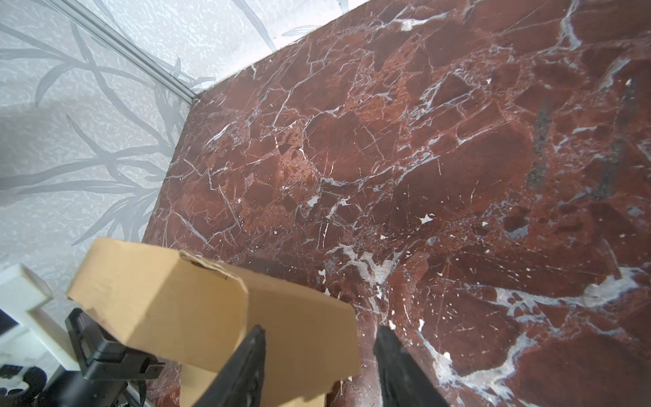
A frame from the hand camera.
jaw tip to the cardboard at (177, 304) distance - 86 mm
